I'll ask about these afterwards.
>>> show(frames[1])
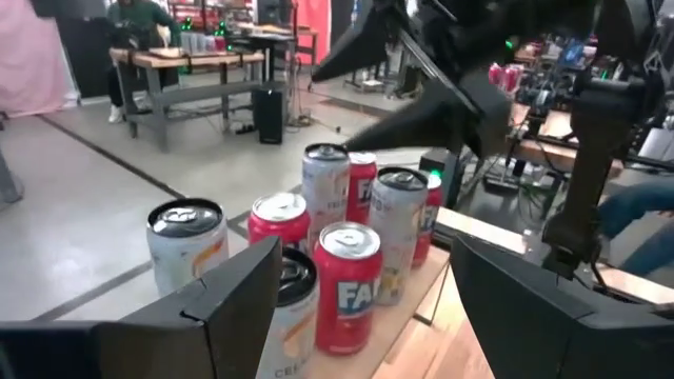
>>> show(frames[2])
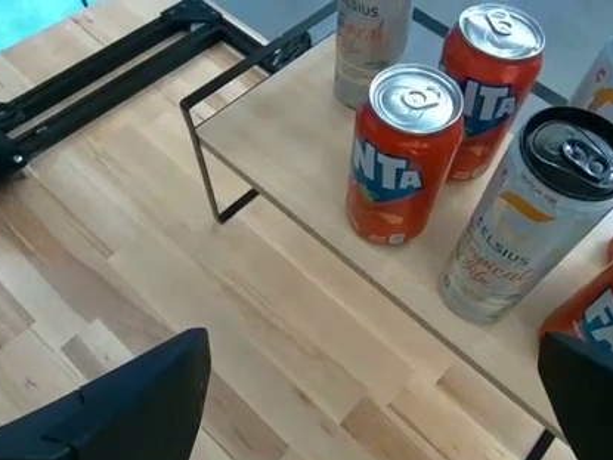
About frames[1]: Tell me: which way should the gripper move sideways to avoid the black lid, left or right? Right
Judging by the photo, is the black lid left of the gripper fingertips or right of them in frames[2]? Right
